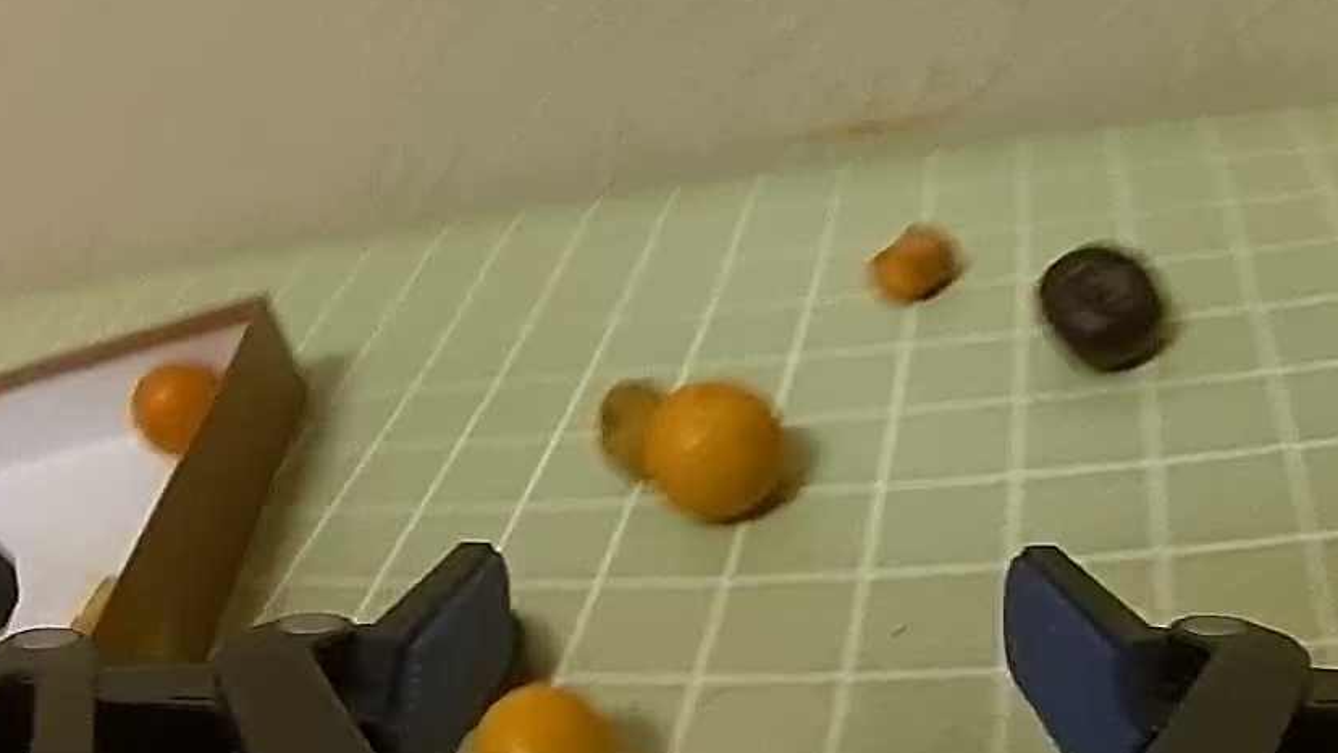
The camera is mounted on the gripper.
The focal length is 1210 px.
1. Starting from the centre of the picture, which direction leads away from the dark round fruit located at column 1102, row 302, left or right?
left
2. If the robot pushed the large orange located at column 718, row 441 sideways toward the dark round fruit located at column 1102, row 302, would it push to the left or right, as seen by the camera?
right
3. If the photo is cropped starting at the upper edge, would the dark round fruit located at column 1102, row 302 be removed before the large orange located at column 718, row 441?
yes
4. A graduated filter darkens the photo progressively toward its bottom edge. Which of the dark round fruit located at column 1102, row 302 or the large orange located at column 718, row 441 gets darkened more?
the large orange
